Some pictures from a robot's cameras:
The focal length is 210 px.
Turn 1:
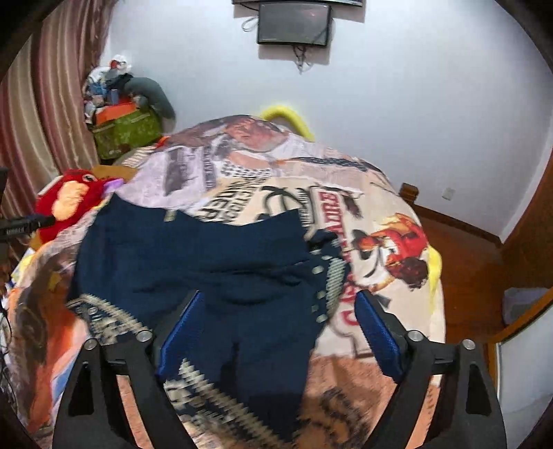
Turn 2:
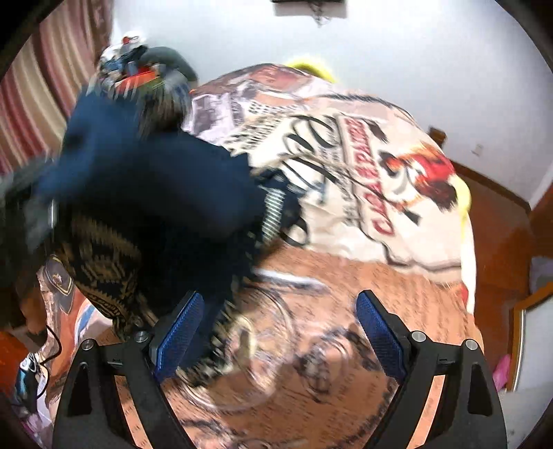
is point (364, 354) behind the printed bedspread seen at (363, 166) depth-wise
nope
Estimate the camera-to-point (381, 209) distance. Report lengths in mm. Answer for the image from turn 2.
Its depth is about 270 millimeters.
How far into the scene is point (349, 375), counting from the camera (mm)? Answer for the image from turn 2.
The depth is 142 millimeters.
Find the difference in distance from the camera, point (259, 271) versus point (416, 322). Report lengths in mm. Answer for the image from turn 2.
Estimated 75 millimeters.
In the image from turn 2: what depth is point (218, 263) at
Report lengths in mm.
I'd estimate 191 millimeters.
